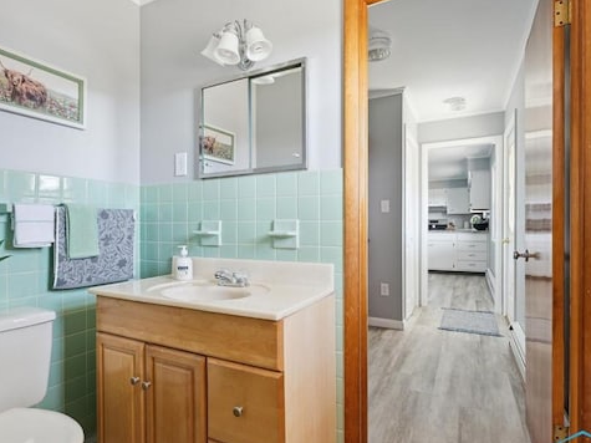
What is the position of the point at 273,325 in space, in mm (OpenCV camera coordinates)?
(-69, 320, 1038)

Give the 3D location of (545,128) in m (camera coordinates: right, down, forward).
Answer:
(1.00, -0.37, 1.36)

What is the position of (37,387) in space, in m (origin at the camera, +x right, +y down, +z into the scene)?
(-1.02, 0.66, 1.32)

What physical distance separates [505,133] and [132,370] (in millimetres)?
4127

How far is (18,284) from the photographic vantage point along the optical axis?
1.46 metres

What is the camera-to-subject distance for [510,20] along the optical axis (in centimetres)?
227

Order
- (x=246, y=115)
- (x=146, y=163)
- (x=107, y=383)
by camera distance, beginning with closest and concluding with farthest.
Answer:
(x=107, y=383), (x=246, y=115), (x=146, y=163)

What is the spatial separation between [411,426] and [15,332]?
1.90 meters

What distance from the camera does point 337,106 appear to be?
4.79ft

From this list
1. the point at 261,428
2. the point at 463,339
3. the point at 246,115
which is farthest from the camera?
the point at 463,339

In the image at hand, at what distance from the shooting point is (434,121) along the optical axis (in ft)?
14.2

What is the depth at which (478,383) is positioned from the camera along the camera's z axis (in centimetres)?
228

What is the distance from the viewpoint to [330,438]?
1362 mm

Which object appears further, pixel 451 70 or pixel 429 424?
pixel 451 70

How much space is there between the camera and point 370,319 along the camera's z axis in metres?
3.58

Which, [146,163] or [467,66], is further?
[467,66]

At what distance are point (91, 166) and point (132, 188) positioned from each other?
0.26 m

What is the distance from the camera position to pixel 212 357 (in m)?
1.14

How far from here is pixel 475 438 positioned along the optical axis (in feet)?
5.60

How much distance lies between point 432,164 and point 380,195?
411cm

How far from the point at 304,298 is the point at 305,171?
23.0 inches

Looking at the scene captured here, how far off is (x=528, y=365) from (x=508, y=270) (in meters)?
2.29

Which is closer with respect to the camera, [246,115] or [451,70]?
[246,115]
